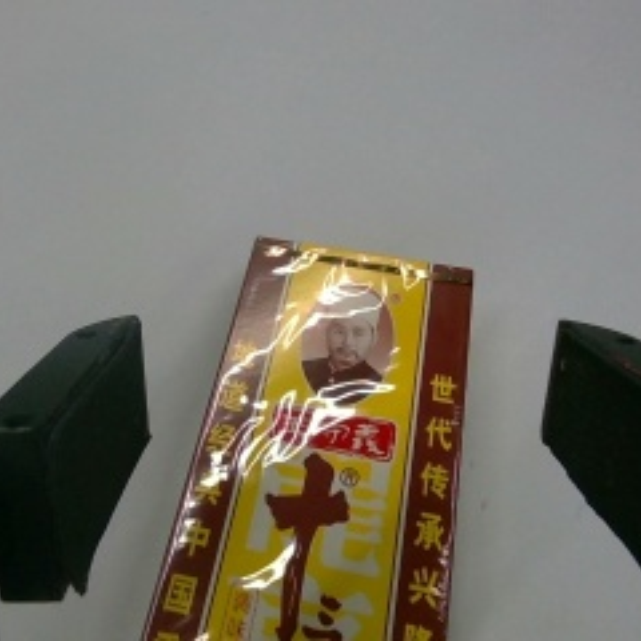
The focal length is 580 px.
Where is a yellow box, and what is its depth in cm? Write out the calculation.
Location: (327, 455)
Opposite edges: (198, 438), (459, 458)
Size in the image = √((459 − 198)² + (458 − 438)²) = 262 px
True size ≈ 5.9 cm
Distance from the camera = focal length × true size / size in the image = 580 × 5.9 / 262 = 13.1 cm
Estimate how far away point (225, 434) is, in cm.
13.2
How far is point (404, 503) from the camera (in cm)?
12.4
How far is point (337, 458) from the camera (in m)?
0.129
